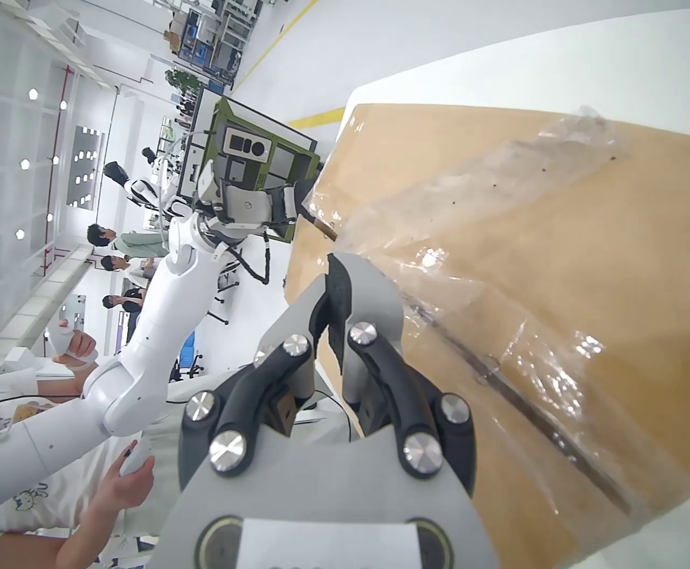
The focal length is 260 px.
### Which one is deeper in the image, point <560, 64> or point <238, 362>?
Probably point <238, 362>.

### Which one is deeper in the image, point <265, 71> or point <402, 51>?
Probably point <265, 71>.

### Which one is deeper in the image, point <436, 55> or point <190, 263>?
Probably point <436, 55>.

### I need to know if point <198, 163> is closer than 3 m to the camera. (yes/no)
yes

